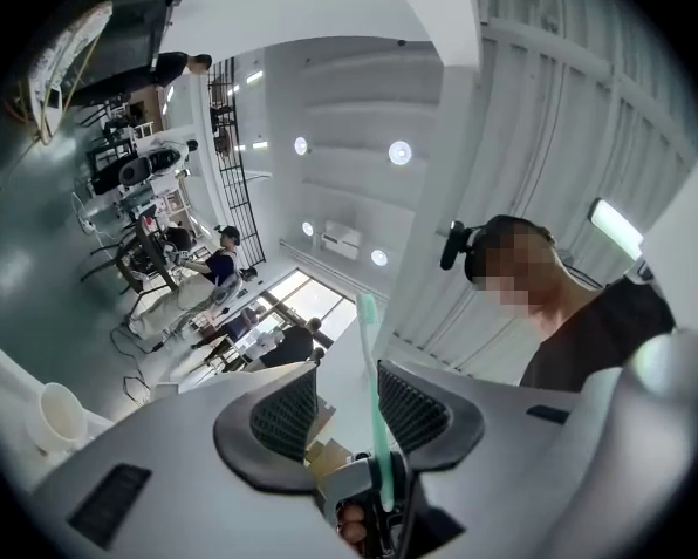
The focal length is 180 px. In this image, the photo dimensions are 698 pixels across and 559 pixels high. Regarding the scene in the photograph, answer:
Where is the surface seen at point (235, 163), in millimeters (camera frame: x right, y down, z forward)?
(-3519, -3617, 4376)

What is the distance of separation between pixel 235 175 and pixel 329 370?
6.371 m

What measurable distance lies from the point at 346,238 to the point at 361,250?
884 millimetres

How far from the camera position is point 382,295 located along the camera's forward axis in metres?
5.421

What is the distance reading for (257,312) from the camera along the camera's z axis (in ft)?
12.470

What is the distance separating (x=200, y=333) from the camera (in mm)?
3946

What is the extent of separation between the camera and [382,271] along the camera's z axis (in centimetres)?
612.3

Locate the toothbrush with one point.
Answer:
(376, 383)

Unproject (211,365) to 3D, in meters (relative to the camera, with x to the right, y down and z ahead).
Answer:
(-2.687, 1.673, 2.747)

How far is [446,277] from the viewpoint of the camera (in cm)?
178.7

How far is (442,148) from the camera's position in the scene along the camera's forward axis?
3.349 ft

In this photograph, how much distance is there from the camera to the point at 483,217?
4.173 feet

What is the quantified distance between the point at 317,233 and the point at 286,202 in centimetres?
198.0

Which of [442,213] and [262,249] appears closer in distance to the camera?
[442,213]

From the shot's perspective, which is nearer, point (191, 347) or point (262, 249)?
point (191, 347)

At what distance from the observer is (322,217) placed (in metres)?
6.601

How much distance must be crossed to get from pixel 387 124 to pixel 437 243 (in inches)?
171.10

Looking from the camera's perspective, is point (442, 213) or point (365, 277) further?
point (365, 277)
